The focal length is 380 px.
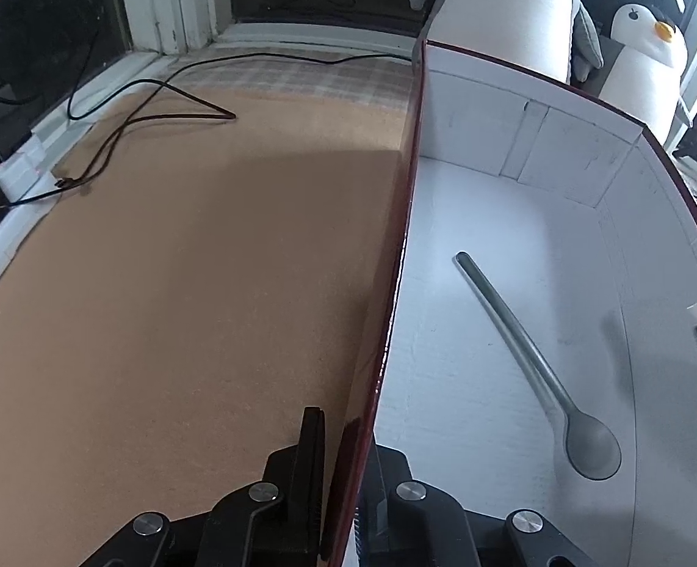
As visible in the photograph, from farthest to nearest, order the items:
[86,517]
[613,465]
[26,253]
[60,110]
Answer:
[60,110]
[26,253]
[613,465]
[86,517]

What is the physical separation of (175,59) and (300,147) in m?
0.324

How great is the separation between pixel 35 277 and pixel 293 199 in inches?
8.18

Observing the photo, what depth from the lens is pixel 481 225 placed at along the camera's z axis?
0.853 ft

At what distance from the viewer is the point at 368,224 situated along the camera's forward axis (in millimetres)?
252

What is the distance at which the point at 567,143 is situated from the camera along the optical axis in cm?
25.4

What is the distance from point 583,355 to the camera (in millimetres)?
206

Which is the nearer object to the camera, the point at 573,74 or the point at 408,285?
the point at 408,285

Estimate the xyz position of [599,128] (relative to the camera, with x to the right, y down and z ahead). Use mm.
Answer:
(197, -128, 231)

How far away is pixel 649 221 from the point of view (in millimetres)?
201

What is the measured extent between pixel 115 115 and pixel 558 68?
0.483 meters

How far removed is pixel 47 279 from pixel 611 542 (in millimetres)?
410

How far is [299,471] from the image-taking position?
8.1cm

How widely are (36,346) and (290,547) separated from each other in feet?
0.744

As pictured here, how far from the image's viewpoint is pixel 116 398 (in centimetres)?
17.0

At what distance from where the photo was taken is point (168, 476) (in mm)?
151

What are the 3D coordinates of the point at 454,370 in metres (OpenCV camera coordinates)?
(0.058, 0.046, 0.195)

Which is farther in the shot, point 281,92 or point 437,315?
point 281,92

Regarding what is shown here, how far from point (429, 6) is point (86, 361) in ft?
1.465

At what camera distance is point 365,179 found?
0.916 ft

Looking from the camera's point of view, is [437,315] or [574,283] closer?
[437,315]

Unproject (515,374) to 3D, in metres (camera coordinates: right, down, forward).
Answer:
(0.096, 0.050, 0.196)

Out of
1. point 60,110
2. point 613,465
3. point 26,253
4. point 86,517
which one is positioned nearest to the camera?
point 86,517
